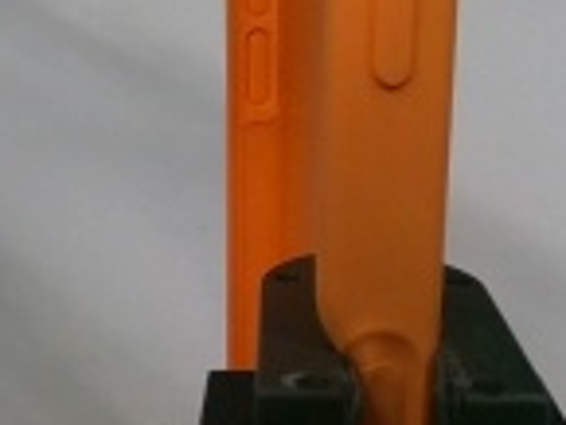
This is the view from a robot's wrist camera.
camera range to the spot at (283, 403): 0.07 metres
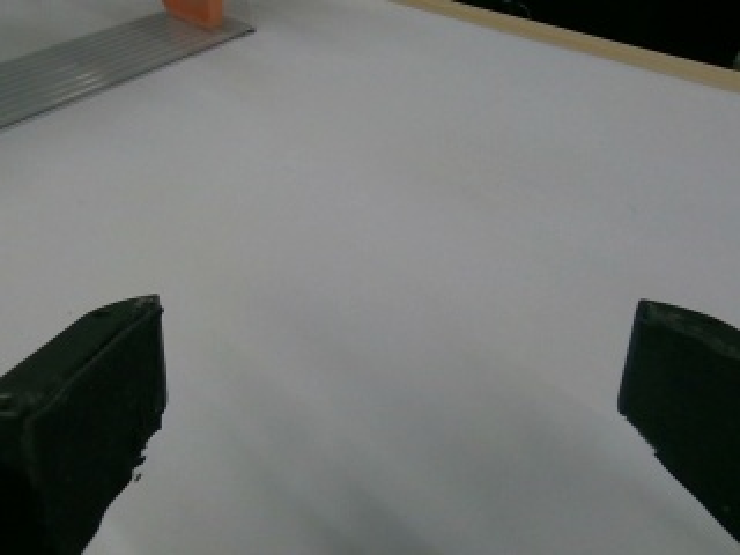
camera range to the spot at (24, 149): 0.28 metres
